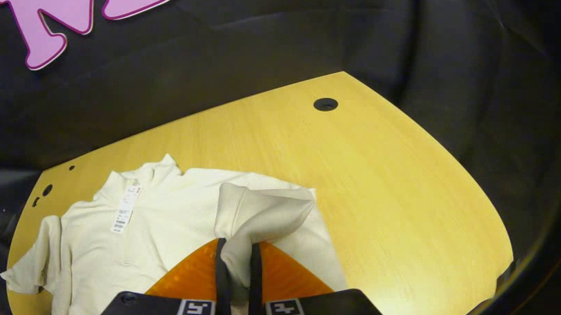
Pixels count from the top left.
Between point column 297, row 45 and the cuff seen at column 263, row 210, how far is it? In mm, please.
478 millimeters
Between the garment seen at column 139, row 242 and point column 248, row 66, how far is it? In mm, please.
469 millimeters
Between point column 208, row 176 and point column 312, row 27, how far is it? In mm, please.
448 millimeters
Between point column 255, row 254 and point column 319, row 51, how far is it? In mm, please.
551 millimeters
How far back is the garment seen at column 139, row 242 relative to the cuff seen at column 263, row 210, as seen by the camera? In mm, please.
126 millimeters
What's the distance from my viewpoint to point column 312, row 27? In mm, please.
444 millimeters
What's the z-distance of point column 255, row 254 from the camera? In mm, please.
121 millimeters
